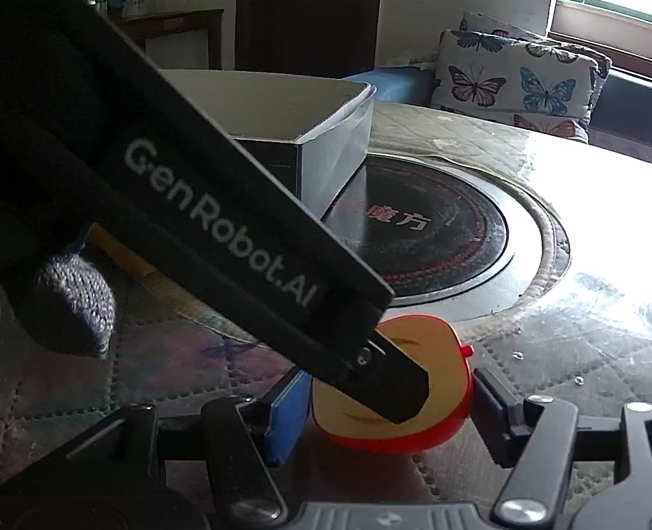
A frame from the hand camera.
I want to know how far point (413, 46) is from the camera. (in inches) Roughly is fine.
It's roughly 75 in from the lens.
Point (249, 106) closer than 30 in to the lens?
Yes
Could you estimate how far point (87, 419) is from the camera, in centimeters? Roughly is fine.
I'd estimate 17 cm.
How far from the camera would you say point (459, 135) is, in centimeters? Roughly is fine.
About 51 cm from the camera.
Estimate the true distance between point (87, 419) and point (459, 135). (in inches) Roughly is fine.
Around 19 in.
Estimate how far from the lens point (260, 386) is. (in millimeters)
Its depth is about 187 mm.
